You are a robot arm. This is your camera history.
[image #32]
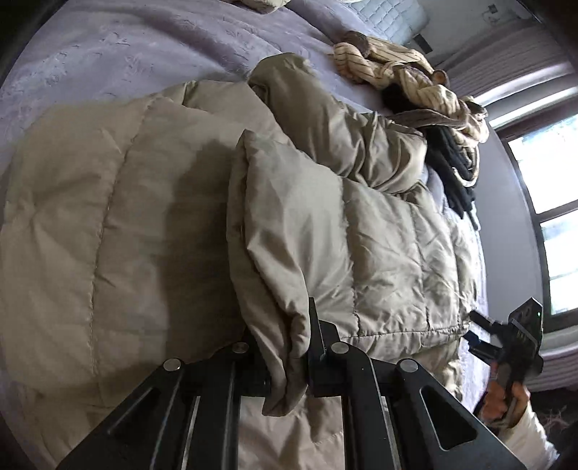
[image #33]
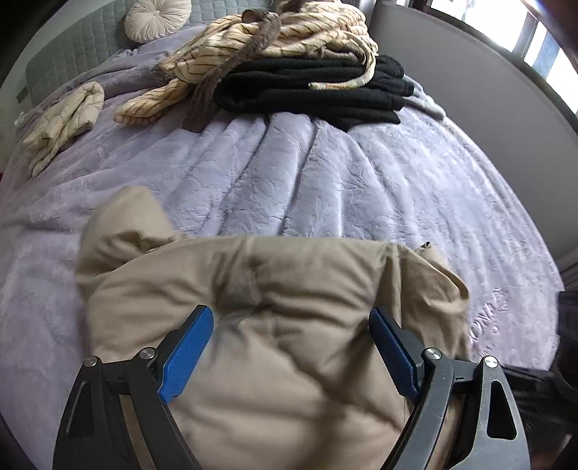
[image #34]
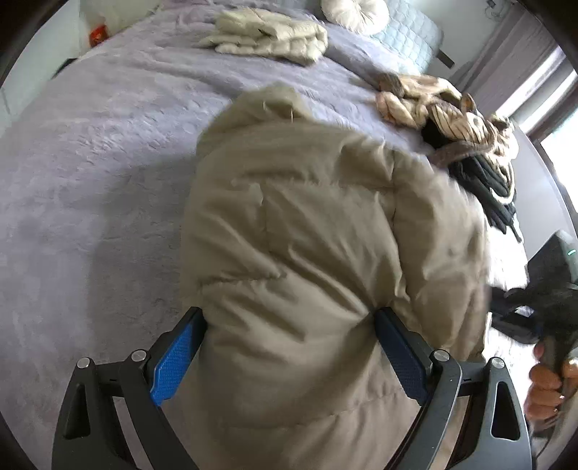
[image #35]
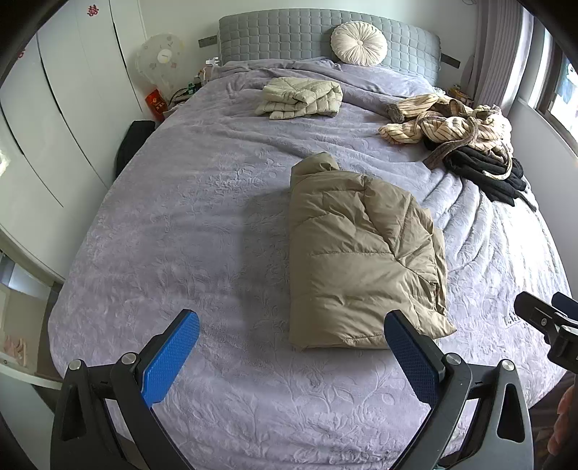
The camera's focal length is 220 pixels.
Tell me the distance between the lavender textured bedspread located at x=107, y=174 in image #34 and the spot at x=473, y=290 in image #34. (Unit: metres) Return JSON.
{"result_m": 0.359}

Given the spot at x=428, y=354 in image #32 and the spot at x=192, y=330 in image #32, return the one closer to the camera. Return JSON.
{"result": "spot at x=192, y=330 in image #32"}

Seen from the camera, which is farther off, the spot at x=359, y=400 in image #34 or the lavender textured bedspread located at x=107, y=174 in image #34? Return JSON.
{"result": "lavender textured bedspread located at x=107, y=174 in image #34"}

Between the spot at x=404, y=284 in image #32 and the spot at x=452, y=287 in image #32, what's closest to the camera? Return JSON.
{"result": "spot at x=404, y=284 in image #32"}

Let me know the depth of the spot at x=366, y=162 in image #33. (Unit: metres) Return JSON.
{"result_m": 0.273}

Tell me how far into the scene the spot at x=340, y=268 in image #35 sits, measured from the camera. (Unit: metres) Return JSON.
{"result_m": 0.318}

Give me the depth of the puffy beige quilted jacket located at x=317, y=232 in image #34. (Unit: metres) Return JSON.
{"result_m": 0.095}

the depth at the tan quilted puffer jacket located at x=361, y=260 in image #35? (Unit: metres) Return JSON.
{"result_m": 0.321}

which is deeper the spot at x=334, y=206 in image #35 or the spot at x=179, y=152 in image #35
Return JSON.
{"result": "spot at x=179, y=152 in image #35"}

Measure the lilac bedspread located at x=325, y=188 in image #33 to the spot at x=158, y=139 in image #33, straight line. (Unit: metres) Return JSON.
{"result_m": 0.319}

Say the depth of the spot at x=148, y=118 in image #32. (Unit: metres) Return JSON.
{"result_m": 0.086}

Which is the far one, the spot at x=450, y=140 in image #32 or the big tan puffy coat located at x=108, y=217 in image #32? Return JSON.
{"result": "spot at x=450, y=140 in image #32"}

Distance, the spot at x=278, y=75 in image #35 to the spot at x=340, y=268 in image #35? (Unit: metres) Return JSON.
{"result_m": 1.222}

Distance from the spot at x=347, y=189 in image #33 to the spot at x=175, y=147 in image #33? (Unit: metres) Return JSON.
{"result_m": 0.275}

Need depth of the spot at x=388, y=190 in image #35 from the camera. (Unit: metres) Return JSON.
{"result_m": 0.360}

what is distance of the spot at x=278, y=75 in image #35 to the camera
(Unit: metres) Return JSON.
{"result_m": 0.994}

